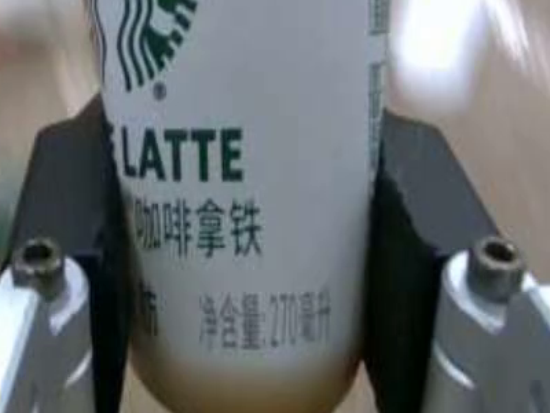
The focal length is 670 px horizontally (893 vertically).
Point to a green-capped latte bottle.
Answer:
(237, 86)

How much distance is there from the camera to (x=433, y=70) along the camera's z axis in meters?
0.796

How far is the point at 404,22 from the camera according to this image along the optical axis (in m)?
0.834

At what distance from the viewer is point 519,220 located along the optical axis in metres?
0.683

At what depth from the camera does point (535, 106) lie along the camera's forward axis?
0.781 meters

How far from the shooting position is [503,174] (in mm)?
718

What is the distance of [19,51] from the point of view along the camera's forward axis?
0.734m

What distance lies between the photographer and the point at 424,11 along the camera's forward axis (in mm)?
854

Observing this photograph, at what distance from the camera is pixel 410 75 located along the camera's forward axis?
0.784 m
